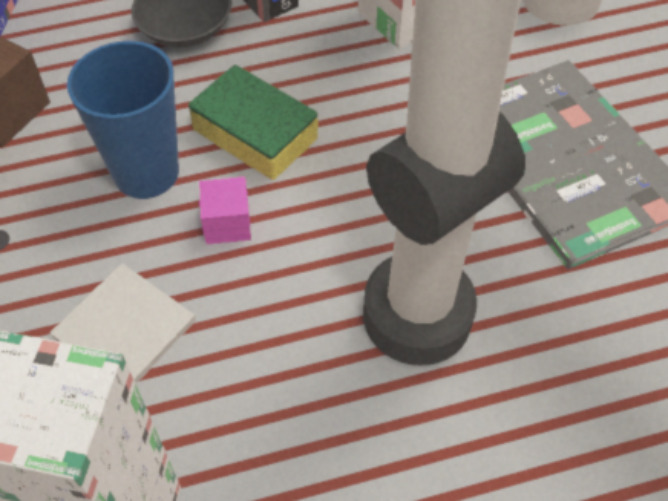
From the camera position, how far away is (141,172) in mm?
641

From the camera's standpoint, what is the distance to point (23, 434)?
1.187ft

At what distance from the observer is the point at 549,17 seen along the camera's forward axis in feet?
2.589

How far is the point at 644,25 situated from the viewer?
2.599 ft

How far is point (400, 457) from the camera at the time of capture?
56.3 centimetres

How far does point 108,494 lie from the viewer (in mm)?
397

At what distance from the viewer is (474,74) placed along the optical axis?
385mm
